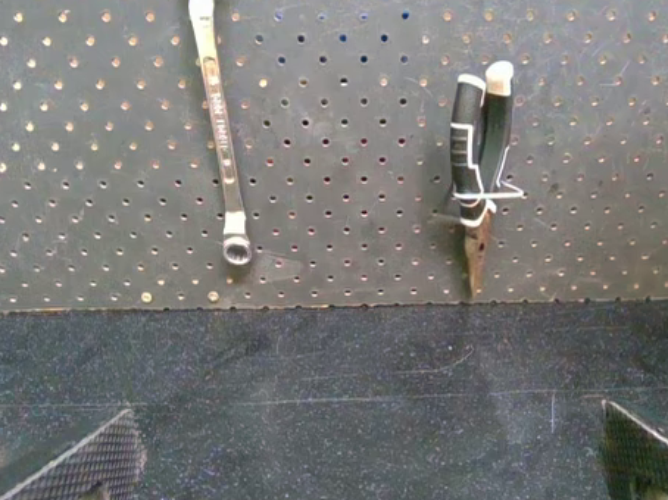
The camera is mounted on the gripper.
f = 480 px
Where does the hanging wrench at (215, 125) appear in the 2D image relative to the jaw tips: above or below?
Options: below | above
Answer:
above
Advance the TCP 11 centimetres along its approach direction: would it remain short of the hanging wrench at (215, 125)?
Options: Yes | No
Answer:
Yes
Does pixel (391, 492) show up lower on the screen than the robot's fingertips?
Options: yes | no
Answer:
yes
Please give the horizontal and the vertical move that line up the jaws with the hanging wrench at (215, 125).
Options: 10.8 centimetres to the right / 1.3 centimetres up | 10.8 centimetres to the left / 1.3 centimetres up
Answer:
10.8 centimetres to the left / 1.3 centimetres up
